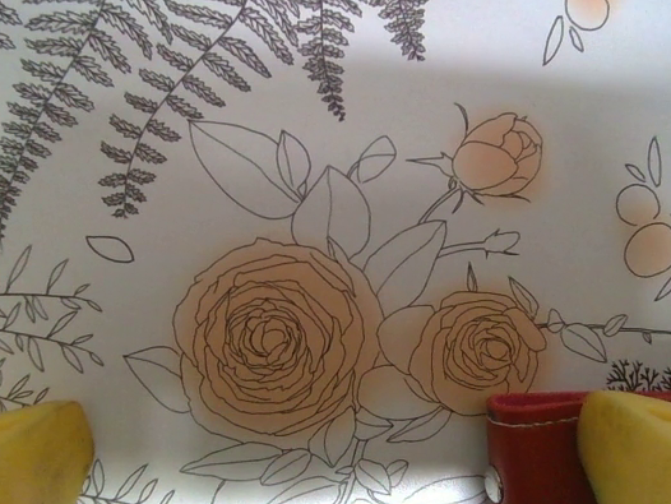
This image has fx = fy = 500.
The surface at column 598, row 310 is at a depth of 11 cm.
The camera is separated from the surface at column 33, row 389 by 9 cm.
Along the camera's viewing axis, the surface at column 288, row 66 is 9 cm out.
